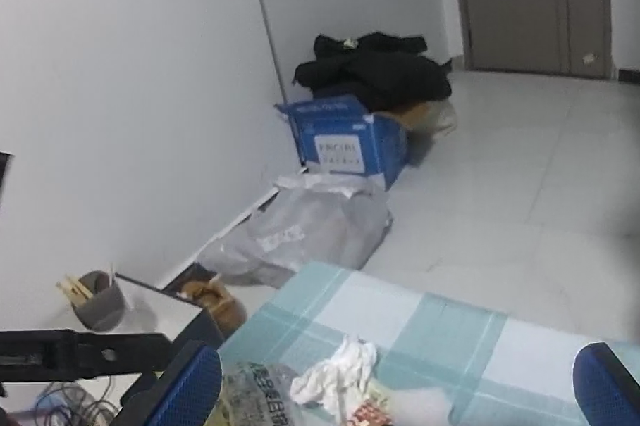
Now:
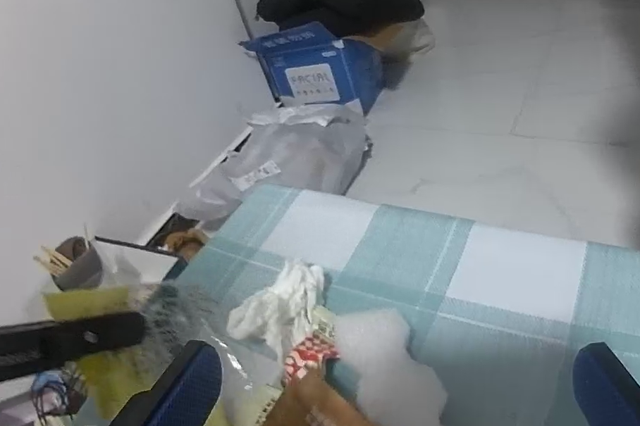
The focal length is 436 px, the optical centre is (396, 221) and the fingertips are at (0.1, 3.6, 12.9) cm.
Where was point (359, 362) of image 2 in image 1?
out of view
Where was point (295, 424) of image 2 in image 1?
out of view
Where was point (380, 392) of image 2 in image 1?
out of view
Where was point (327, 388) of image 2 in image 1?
out of view
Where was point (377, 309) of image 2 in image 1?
[424, 387]
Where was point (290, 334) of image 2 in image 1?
[344, 401]
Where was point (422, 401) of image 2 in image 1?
out of view
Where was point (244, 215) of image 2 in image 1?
[296, 288]
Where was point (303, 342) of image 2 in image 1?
[359, 409]
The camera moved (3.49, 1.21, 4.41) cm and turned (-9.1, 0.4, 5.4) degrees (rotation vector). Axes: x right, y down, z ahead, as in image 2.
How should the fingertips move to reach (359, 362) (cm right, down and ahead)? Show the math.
Same point in image 1: out of view, so can't triangulate
Depth by eye ≈ 20.1 cm
Right of the camera ≈ -1.8 cm
Down from the camera ≈ 6.8 cm
From the fingertips = (right, down, depth) − fingertips = (-1.8, 6.8, 20.1) − (0.1, 3.6, 12.9) = (-1.9, 3.2, 7.2) cm
Between the fingers? no
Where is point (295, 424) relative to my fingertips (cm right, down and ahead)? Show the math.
Same point in image 1: out of view, so can't triangulate
Depth by eye ≈ 18.0 cm
Right of the camera ≈ -4.6 cm
Down from the camera ≈ 9.3 cm
From the fingertips = (right, down, depth) − fingertips = (-4.6, 9.3, 18.0) − (0.1, 3.6, 12.9) = (-4.7, 5.7, 5.1) cm
Between the fingers? no
